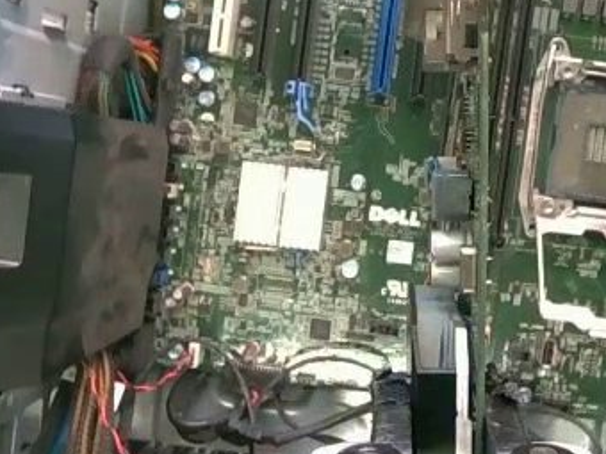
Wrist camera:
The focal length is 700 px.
[request] what is distance of pixel (x=590, y=182) to the camera
Answer in a sentence.
[reply] It's 0.342 m away.
[request] From the camera's viewpoint, is pixel (x=532, y=239) closer in than pixel (x=93, y=209)?
[reply] No
[request] Is pixel (x=287, y=114) at less than 0.5 m from the camera?
[reply] Yes
[request] What's the straight distance from pixel (x=98, y=66) over to pixel (x=132, y=27)? Tell me briefly.
[reply] Best guess: 0.055 m.
